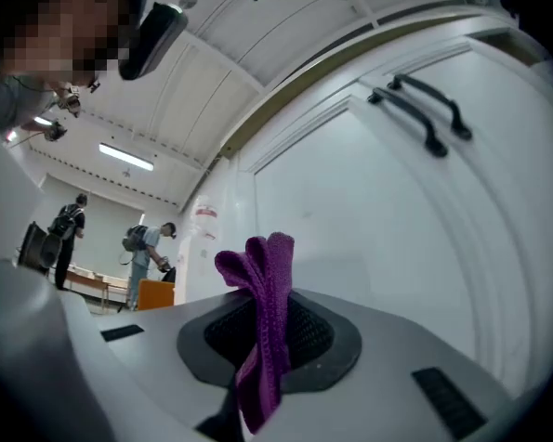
Could you work out the distance between the spot at pixel (392, 215) and the spot at pixel (343, 109) (cm)? Return JSON. -> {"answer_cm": 16.5}
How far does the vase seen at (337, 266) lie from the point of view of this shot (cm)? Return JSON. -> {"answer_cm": null}
